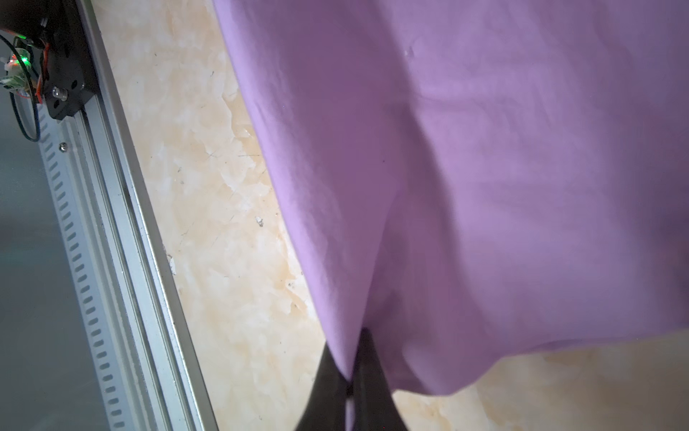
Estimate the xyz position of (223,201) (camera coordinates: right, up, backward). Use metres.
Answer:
(-0.099, 0.009, -0.196)

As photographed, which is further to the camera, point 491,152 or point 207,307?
point 207,307

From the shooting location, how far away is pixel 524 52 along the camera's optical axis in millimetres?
110

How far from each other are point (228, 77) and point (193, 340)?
0.208 meters

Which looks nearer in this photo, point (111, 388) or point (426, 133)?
point (426, 133)

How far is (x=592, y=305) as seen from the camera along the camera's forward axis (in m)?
0.108

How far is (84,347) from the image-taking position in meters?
0.258

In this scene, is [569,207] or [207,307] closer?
[569,207]

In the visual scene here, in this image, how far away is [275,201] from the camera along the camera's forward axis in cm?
17.9

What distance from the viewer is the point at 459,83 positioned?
0.118 meters

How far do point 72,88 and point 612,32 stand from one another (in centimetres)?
41.4

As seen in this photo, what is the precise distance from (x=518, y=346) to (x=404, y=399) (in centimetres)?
7.2

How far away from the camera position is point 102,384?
0.249 meters

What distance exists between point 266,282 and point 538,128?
18.5cm

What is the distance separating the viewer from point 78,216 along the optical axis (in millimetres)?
255

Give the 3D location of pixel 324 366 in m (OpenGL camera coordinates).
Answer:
(-0.006, -0.044, -0.074)

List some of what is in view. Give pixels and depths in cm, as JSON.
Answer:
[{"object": "cloth", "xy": [484, 167], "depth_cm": 11.5}]

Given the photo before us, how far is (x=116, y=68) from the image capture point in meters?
0.237
